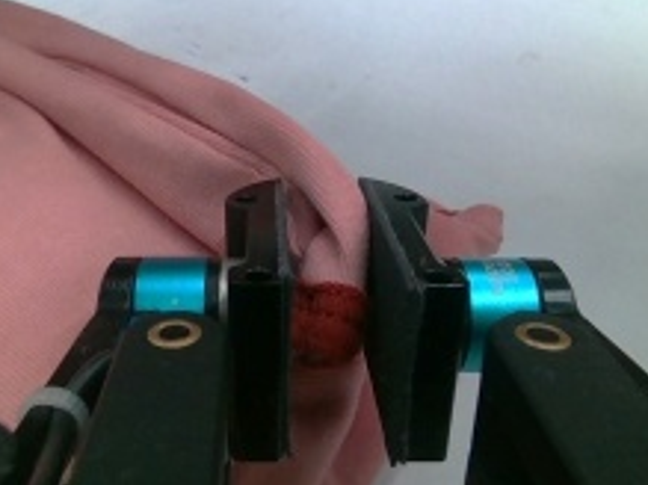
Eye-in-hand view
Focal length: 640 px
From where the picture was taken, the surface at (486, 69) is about 22.7cm away.
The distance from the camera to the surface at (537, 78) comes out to 22.6cm.
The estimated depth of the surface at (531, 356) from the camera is 7.2cm.
